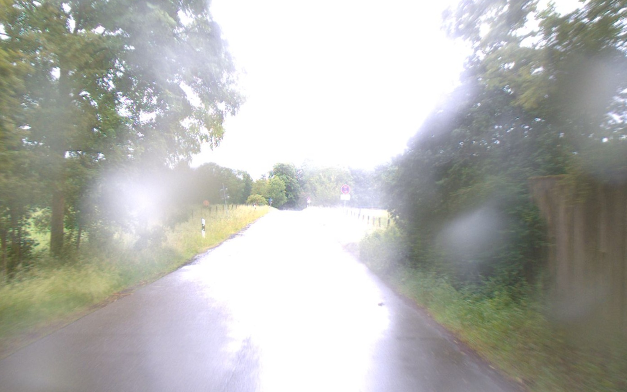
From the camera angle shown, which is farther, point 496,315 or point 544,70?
point 544,70

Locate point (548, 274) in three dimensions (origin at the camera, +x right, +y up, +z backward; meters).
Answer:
(3.57, -1.14, -11.09)

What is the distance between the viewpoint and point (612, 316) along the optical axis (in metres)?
8.99

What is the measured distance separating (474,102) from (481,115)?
1.71 ft

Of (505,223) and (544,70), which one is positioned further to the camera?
(505,223)

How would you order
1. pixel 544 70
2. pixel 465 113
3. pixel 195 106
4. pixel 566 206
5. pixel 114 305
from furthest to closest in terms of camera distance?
pixel 195 106, pixel 465 113, pixel 114 305, pixel 566 206, pixel 544 70

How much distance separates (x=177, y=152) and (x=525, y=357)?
14039 mm

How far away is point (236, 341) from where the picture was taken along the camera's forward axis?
8.23 m

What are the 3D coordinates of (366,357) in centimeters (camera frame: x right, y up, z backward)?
(55, -159, -749)

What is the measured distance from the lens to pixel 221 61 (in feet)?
59.0

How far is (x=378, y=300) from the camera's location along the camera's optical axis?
1206 cm

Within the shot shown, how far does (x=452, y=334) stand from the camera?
353 inches

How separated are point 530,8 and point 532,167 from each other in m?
3.71

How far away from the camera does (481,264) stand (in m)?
11.9

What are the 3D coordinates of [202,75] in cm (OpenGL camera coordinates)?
(-271, 277, -1763)

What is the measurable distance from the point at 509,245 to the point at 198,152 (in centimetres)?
1290

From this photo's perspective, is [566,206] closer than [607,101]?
Yes

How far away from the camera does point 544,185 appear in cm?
1128

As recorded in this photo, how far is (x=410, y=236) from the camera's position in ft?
54.8

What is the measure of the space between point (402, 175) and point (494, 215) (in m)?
2.77

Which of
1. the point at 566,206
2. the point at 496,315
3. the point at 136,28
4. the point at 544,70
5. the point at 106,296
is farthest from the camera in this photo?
the point at 136,28

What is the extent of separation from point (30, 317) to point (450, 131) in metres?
7.77

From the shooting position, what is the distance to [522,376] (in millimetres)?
6684
